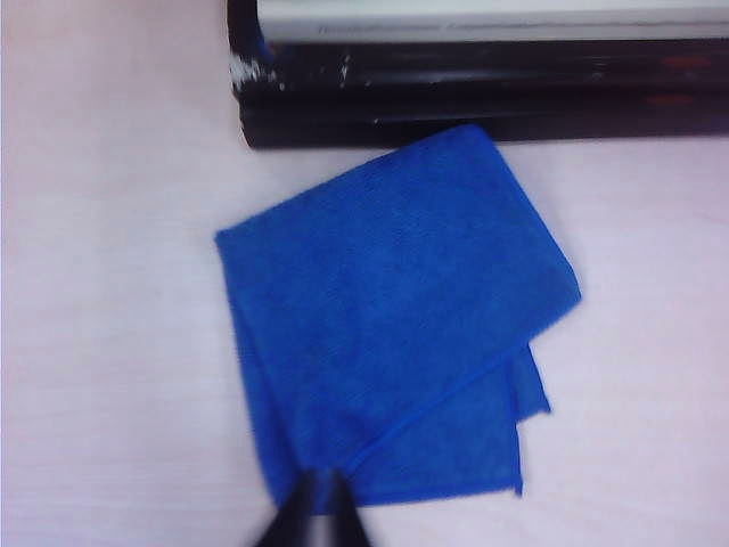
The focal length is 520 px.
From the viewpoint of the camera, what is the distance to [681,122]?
295mm

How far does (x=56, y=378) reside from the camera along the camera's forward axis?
28.8 centimetres

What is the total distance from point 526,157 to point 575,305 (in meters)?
0.092

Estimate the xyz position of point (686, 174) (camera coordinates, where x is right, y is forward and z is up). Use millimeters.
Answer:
(188, 310, 58)

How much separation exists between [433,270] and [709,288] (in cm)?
16.3

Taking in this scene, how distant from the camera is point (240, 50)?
0.866ft

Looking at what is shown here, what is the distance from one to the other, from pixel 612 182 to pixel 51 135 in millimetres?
334

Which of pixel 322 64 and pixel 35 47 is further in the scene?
pixel 35 47

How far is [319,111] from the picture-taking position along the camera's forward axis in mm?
278

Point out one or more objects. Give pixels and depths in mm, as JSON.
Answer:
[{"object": "blue rag", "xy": [393, 326], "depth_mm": 282}]

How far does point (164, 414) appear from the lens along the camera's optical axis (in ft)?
0.938

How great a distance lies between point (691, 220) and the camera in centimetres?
30.7

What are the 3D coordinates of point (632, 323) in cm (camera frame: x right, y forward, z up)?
(15.0, 29.8, -2.9)

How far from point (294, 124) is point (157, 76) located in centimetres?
10.0

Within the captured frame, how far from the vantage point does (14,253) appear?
0.297 meters

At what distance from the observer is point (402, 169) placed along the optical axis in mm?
281
